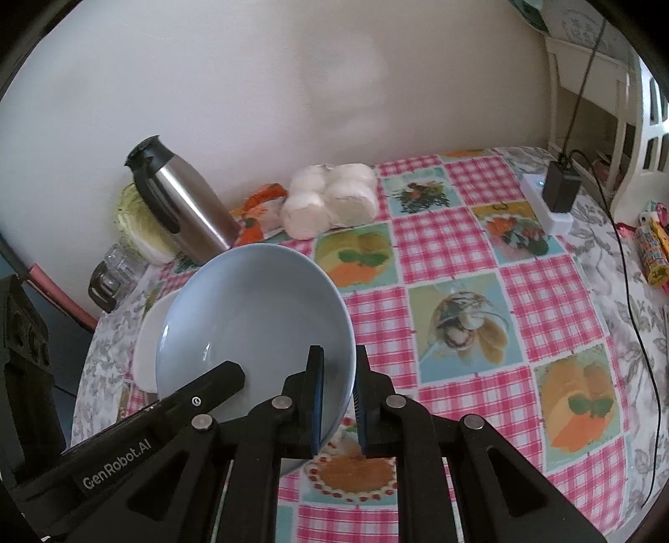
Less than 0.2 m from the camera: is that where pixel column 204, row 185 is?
No.
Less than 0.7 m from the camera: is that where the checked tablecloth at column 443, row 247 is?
Yes.
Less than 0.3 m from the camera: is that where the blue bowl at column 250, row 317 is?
Yes.
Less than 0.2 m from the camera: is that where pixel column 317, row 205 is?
No.
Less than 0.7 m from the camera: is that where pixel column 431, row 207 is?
Yes.
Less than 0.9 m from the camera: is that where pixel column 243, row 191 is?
Yes.
